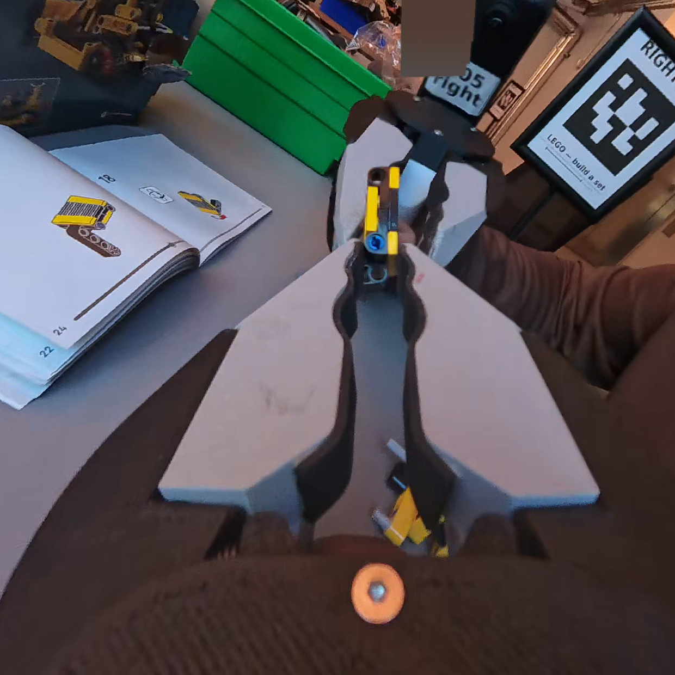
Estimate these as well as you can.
1. depth of the green bin at (272, 81)
43.0 cm
2. Looking at this photo, what's the depth of the point at (245, 53)?
42.0 cm
3. Looking at this photo, what's the depth of the instruction booklet at (30, 245)?
17.3 cm
4. Looking from the camera, how much further away is the point at (162, 72) than the point at (348, 154)?
9.1 cm
5. From this vantage point, how far off is the point at (96, 117)?
29.3 cm
6. what is distance of the point at (324, 203) to the camera
42.6 cm
